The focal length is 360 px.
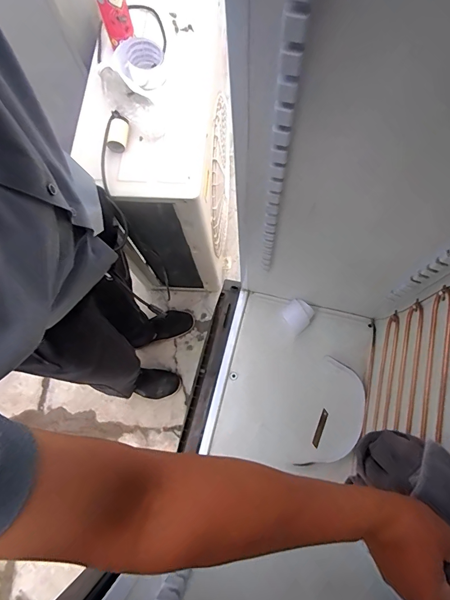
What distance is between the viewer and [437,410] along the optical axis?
0.580 m

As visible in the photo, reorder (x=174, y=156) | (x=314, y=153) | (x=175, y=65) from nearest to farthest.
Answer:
1. (x=314, y=153)
2. (x=174, y=156)
3. (x=175, y=65)

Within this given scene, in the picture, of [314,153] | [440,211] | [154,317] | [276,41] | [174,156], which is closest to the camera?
[276,41]

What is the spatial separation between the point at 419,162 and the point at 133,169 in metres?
0.600

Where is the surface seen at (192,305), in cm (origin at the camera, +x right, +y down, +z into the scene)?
(-12.3, 1.9, 144.7)

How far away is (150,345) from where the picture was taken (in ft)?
4.607

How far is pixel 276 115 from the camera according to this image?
1.225ft

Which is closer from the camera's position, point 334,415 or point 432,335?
point 432,335

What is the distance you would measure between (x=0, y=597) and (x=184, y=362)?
0.925m

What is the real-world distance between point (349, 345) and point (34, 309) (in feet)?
2.866

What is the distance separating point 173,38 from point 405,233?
81.6 cm

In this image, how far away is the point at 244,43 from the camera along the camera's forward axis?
0.322 meters

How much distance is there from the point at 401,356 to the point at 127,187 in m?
0.717

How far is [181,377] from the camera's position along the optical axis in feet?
4.562

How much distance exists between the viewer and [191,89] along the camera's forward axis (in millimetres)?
922

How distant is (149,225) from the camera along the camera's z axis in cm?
96.2

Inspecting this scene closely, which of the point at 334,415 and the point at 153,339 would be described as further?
the point at 153,339

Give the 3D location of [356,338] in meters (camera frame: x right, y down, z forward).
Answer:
(0.388, 0.113, 1.025)

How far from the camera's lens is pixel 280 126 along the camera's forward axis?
0.386 m

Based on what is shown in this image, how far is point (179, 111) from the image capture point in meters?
0.890

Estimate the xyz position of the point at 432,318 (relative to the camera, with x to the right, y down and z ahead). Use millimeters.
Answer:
(399, 35, 657)

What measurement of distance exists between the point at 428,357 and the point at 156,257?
2.791 feet

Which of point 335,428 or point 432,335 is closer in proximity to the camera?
point 432,335
